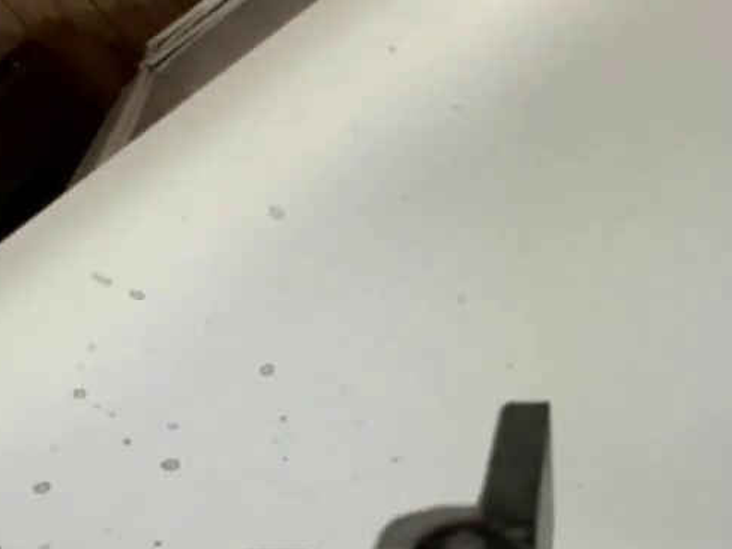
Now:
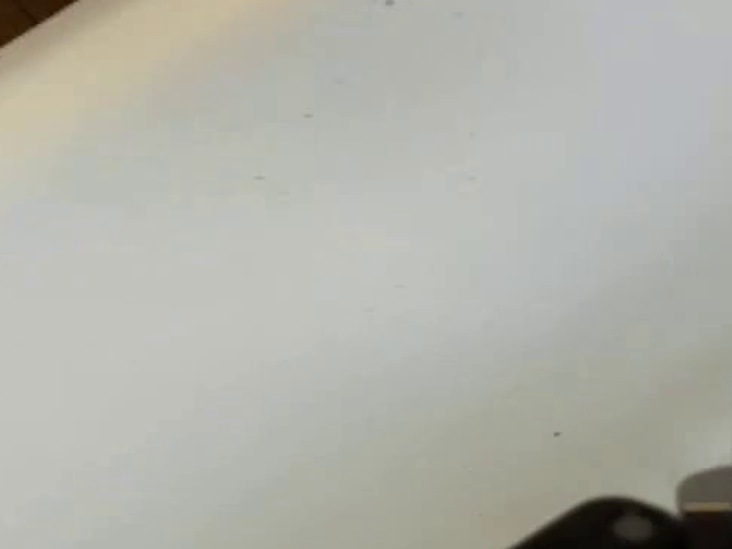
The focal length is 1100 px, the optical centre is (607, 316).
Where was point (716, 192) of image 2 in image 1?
out of view
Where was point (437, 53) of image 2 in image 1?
out of view
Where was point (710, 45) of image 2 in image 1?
out of view
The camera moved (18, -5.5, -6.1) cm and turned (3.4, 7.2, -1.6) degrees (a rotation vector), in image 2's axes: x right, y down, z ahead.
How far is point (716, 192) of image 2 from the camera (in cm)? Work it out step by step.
Same point in image 1: out of view, so can't triangulate
Depth by eye ≈ 36.0 cm
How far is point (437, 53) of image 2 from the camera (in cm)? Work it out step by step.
Same point in image 1: out of view, so can't triangulate
Depth by eye ≈ 30.6 cm
